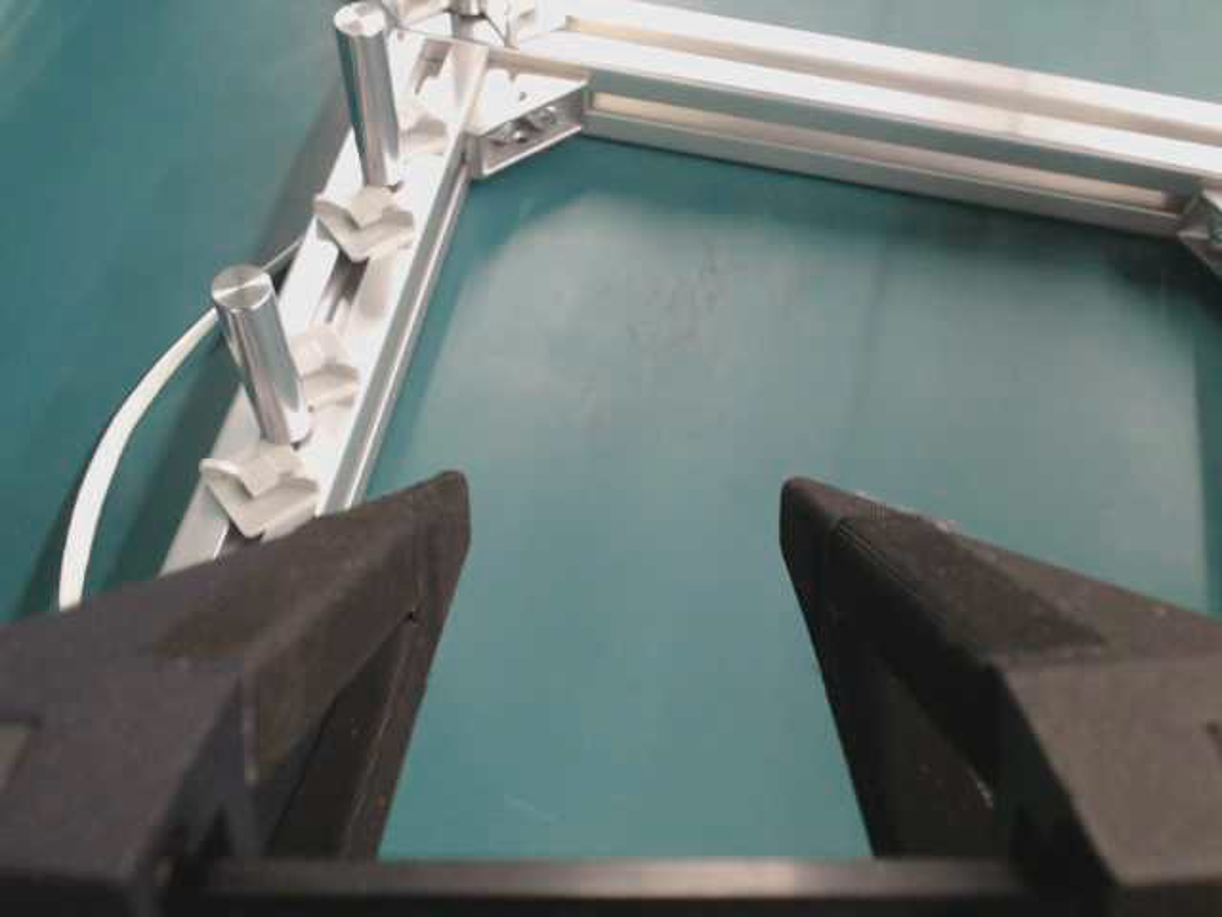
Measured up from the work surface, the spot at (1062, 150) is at 2.9 centimeters.
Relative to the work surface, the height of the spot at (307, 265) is 3.1 centimeters.
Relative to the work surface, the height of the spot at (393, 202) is 3.5 centimeters.
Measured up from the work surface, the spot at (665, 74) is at 3.0 centimeters.
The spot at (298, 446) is 3.2 centimeters above the work surface.
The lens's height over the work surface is 27.2 centimeters.
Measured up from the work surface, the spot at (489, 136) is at 1.8 centimeters.
